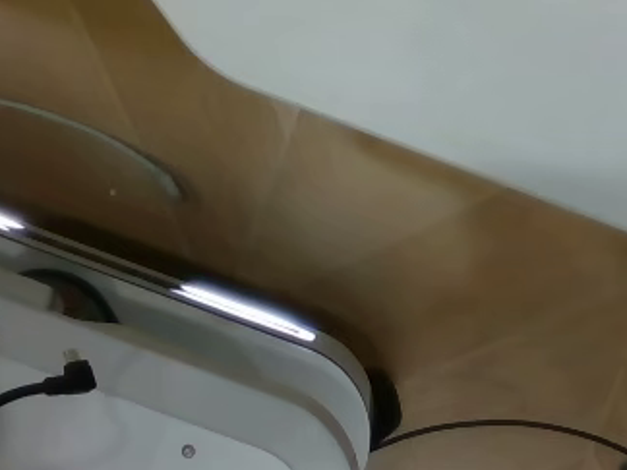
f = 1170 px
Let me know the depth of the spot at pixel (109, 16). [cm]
approximately 132.4 cm
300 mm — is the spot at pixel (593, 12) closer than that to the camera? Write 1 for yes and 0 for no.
0
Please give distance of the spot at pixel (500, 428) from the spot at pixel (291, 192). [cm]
approximately 36.3 cm
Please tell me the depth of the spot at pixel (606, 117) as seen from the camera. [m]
approximately 0.397 m
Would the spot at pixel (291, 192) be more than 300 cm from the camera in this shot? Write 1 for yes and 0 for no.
0
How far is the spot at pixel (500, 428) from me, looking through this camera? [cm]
approximately 135.1 cm
